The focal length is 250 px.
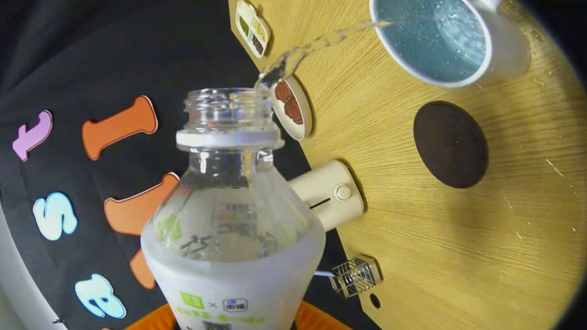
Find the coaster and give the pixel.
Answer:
(450, 143)

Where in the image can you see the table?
[477, 252]

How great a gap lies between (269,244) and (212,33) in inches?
36.44

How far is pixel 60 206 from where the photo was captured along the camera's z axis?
2.017ft

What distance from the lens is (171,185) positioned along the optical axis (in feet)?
2.25

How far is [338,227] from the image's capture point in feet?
2.14

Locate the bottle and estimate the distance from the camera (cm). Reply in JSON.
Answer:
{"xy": [230, 244], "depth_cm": 6.5}

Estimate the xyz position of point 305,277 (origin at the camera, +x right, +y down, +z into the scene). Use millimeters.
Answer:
(5, 41, 74)

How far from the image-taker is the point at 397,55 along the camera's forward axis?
145mm

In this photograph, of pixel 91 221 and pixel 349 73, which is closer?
pixel 349 73

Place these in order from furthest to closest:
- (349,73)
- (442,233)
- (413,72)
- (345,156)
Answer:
(345,156) → (349,73) → (442,233) → (413,72)

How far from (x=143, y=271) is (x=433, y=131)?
2.881 ft

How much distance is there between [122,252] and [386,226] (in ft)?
2.60

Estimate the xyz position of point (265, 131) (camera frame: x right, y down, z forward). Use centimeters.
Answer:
(-0.8, -1.2, 7.7)

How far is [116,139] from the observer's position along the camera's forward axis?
2.213ft

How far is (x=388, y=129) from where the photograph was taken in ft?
1.06

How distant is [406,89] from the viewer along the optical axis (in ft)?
0.85

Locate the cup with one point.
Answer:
[434,28]

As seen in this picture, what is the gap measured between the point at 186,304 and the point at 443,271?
0.35m

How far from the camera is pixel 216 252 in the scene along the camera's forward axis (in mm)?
63

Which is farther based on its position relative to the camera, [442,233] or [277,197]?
[442,233]
